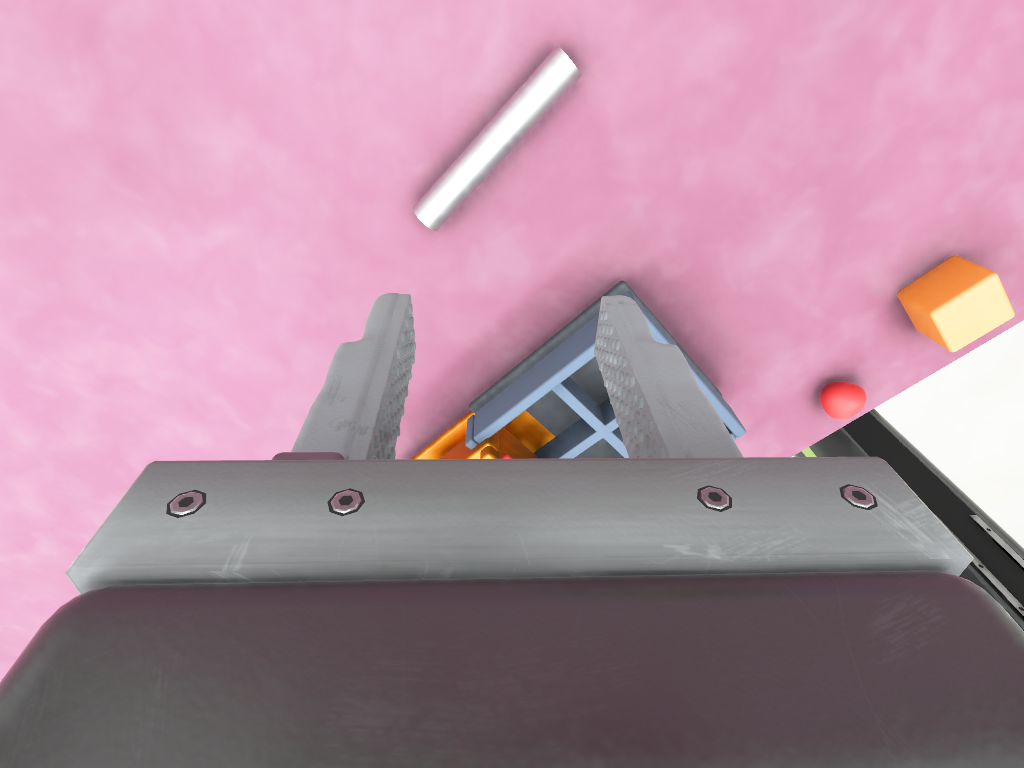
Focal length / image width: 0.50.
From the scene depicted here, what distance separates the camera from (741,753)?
4.7 cm

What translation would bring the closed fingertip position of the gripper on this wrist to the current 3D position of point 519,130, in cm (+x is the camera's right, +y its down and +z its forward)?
(0.6, -12.4, 13.3)

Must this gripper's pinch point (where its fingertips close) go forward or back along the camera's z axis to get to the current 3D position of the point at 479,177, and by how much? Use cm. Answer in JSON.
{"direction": "forward", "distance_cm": 14.7}

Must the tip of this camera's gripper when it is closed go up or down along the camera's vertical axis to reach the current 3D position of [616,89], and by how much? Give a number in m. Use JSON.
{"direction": "up", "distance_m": 0.151}

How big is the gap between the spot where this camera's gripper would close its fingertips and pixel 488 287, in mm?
208

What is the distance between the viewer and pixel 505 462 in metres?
0.078

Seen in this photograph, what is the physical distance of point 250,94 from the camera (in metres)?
0.299

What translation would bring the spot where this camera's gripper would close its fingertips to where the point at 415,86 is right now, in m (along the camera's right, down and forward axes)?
(-0.053, -0.150, 0.137)

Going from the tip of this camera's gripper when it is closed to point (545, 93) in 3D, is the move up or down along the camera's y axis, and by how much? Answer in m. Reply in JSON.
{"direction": "up", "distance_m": 0.139}

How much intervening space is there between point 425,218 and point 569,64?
0.115 metres

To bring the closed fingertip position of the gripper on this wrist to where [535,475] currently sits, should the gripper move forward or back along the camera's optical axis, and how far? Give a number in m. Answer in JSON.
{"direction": "back", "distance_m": 0.087}

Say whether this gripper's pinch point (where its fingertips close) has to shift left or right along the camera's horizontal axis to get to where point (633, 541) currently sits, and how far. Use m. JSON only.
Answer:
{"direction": "right", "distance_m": 0.017}

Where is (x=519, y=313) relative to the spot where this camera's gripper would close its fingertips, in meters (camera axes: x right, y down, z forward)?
(0.007, -0.032, 0.213)

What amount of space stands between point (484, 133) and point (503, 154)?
0.60 inches

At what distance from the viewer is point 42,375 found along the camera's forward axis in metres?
0.392

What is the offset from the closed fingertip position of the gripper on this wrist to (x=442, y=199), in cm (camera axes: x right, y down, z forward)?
(-4.0, -9.1, 15.1)

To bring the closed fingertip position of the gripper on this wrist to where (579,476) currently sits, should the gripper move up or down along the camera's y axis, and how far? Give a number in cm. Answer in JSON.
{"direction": "down", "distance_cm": 3.2}

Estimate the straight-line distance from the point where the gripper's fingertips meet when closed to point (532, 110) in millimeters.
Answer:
184

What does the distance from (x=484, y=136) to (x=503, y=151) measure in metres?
0.013

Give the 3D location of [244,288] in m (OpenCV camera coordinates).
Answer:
(-0.183, -0.065, 0.360)
